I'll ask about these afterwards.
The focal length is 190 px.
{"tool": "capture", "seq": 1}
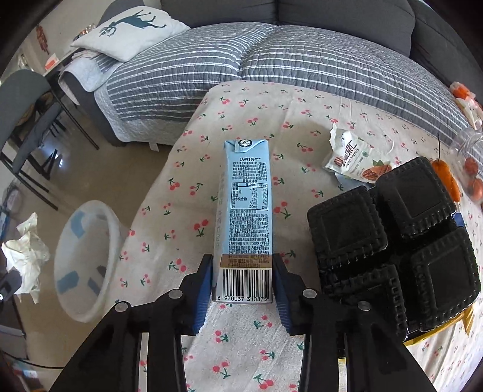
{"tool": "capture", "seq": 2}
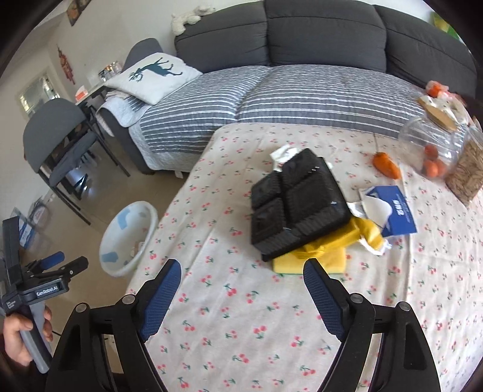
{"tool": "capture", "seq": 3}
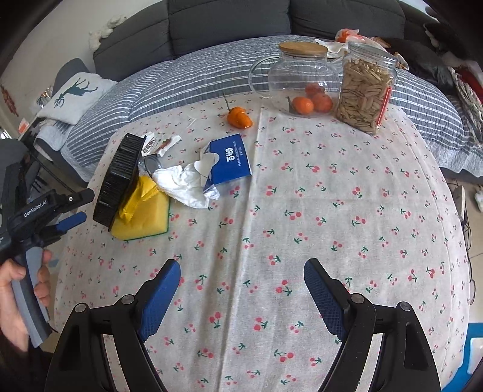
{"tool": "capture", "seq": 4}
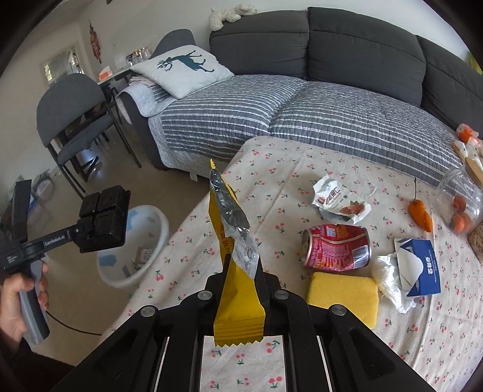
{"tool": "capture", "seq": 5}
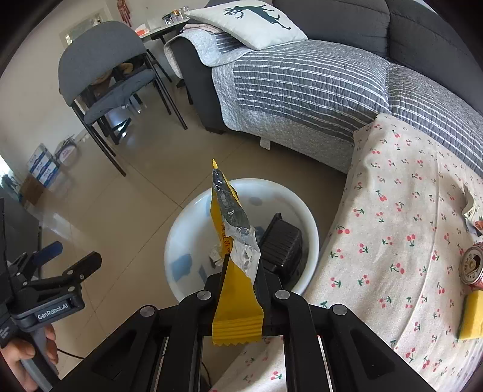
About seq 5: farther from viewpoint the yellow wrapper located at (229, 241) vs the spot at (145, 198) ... the spot at (145, 198)
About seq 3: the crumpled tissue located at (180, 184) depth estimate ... 9.5 inches
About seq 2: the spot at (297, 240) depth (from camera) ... 7.2 inches
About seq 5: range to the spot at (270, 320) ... 2.7 inches
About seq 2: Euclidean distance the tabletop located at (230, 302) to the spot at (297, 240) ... 4.5 inches
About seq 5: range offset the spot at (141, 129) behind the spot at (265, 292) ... 42.3 inches
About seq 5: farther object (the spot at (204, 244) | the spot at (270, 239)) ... the spot at (204, 244)
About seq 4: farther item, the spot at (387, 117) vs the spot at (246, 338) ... the spot at (387, 117)
